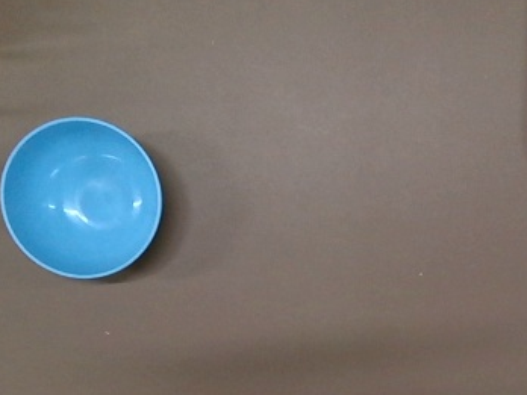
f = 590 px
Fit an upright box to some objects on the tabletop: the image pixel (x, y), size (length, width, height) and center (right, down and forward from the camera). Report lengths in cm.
- blue bowl: [81, 197]; [13.1, 12.5, 5.0]; [-15.3, 0.4, 54.3] cm

